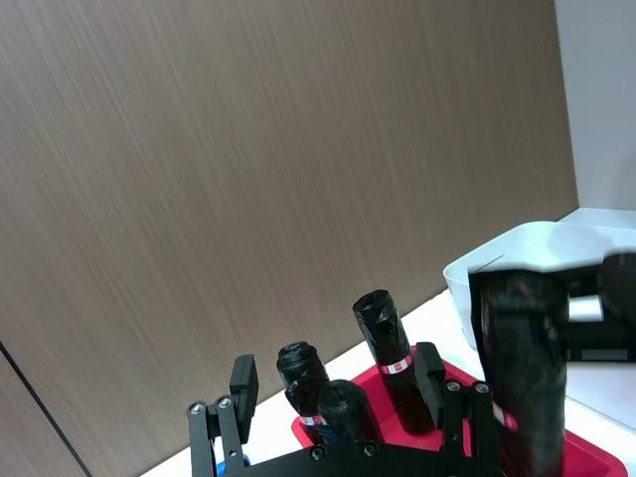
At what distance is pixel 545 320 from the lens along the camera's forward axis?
0.22 m

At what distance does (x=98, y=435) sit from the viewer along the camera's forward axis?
0.48 m

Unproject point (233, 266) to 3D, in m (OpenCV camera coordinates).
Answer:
(-0.117, 0.046, 0.531)

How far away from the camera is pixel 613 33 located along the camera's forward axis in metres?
0.67

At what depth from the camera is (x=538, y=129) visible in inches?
29.81

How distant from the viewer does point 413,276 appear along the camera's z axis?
670mm

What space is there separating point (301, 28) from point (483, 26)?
0.34 meters

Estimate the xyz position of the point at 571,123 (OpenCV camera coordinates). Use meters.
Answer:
(0.511, -0.222, 0.786)

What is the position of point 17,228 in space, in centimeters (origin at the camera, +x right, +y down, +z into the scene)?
(-32.9, -0.5, 42.2)

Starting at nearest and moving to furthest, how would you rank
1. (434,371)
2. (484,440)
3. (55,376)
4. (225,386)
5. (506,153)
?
(484,440), (434,371), (55,376), (225,386), (506,153)

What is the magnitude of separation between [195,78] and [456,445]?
0.48 metres

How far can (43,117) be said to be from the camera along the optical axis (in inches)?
16.59

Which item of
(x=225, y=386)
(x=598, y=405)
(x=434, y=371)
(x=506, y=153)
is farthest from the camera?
(x=506, y=153)

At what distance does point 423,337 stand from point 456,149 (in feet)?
1.06

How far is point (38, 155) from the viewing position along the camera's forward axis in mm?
423

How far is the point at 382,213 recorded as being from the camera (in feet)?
2.06

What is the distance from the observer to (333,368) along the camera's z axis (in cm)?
60.4

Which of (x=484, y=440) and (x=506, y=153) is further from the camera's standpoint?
(x=506, y=153)

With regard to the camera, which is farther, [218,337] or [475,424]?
[218,337]

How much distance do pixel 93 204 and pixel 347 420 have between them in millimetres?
372

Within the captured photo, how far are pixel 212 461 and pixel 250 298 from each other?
417 millimetres

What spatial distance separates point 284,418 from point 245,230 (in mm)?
263

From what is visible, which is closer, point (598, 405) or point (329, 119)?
point (598, 405)
